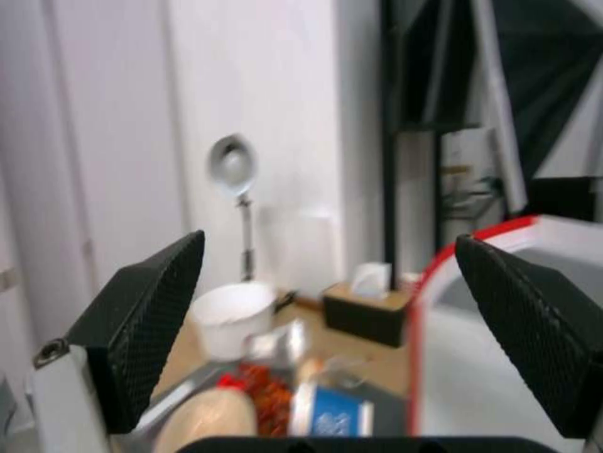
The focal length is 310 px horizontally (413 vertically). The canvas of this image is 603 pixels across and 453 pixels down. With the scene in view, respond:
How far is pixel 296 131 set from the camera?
3.146 feet

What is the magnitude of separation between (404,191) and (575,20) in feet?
2.17

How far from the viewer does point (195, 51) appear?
122.9cm

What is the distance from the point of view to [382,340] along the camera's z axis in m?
0.74

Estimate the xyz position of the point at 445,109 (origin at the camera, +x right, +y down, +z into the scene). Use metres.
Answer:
(0.480, -0.300, 1.022)

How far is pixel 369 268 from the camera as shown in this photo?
2.634ft

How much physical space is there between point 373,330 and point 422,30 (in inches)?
26.49

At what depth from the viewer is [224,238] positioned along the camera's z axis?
4.240 feet

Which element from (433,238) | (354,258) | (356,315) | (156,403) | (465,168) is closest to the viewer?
(156,403)

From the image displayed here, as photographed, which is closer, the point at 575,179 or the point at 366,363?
the point at 366,363

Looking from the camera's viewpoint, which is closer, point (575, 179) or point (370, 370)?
point (370, 370)

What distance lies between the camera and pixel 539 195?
2.17 m

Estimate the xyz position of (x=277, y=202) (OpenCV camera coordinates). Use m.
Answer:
(-0.090, -0.064, 1.056)

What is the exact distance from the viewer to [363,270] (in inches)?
32.10

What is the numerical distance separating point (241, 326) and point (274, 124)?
0.52 meters

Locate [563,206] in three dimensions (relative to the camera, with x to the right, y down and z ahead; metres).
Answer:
(1.804, -0.113, 2.090)

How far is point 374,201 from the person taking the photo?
1033 mm

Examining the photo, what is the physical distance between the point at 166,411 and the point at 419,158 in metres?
1.08

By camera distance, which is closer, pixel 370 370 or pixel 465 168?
pixel 370 370

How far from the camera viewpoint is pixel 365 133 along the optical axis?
96.2cm

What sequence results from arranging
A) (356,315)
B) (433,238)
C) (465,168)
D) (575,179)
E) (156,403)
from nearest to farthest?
1. (156,403)
2. (356,315)
3. (433,238)
4. (575,179)
5. (465,168)

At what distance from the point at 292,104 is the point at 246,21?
0.960 feet

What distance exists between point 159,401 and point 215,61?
918mm
